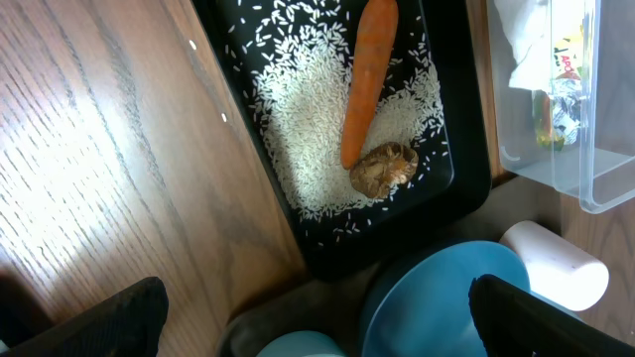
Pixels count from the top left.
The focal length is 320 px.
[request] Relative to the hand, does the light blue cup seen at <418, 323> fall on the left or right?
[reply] Right.
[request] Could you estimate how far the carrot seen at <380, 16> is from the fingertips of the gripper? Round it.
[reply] Approximately 21 cm.
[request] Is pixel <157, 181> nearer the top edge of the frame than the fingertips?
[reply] Yes.
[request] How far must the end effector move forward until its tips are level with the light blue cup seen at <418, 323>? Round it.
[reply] Approximately 19 cm.
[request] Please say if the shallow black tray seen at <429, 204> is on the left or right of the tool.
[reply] Right.
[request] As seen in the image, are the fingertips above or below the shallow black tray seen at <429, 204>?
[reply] Below.
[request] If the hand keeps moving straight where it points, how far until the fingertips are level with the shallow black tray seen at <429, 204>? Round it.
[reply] Approximately 21 cm.
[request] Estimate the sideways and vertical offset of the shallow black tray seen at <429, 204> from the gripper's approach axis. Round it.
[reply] Right by 11 cm, then down by 9 cm.
